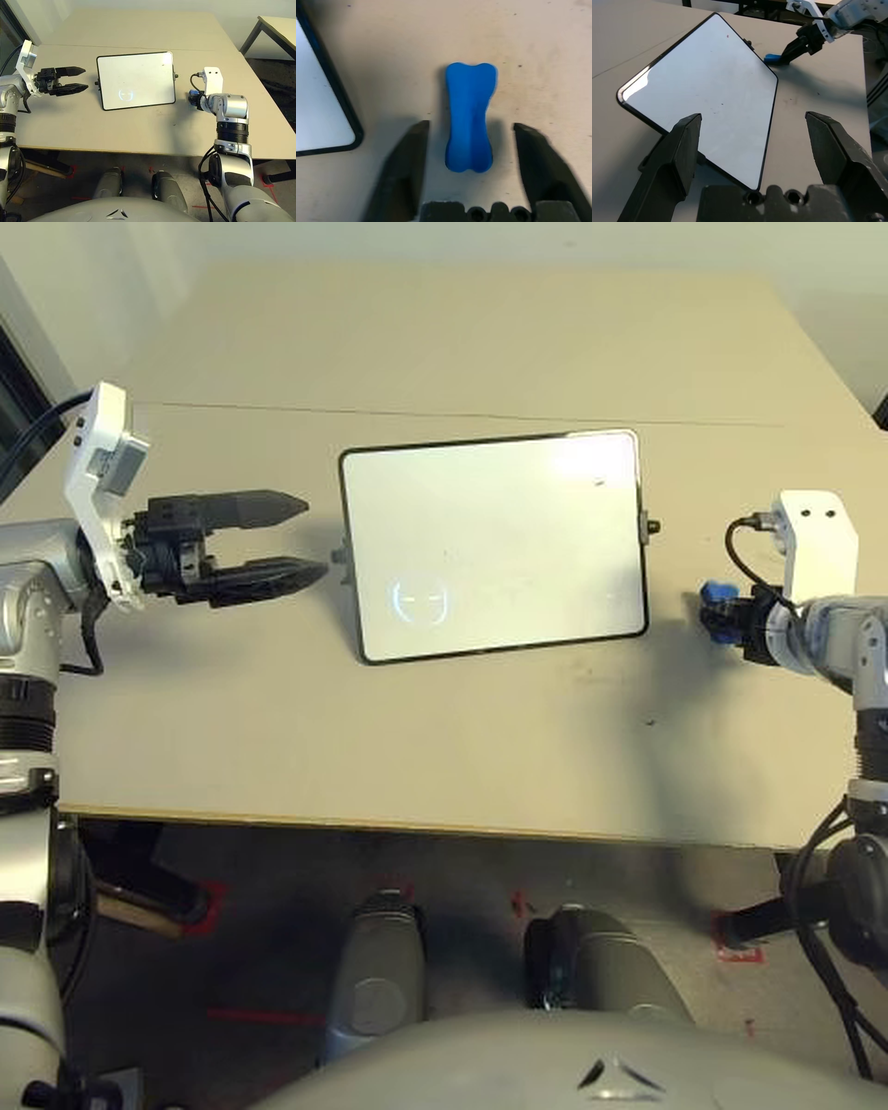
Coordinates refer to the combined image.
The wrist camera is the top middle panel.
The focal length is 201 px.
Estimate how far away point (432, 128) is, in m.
0.14
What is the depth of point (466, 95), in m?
0.13
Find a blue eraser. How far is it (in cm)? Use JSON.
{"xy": [469, 117], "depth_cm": 12.9}
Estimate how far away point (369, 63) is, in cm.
13.9
